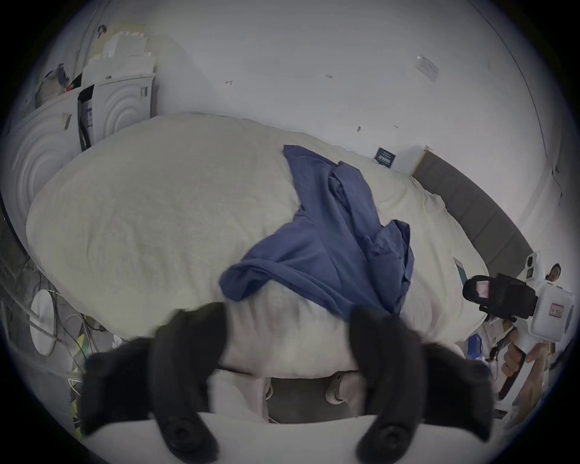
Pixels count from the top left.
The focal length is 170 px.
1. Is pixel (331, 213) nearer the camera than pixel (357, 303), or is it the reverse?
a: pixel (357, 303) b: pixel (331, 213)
a
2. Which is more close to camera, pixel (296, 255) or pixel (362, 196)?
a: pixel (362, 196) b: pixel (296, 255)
b
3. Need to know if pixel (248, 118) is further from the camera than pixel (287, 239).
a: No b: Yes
b
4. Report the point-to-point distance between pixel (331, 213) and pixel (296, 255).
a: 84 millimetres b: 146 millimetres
b
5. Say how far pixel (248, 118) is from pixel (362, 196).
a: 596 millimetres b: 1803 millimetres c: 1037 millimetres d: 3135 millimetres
c
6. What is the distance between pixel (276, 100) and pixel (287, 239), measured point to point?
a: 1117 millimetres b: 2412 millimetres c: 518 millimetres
a
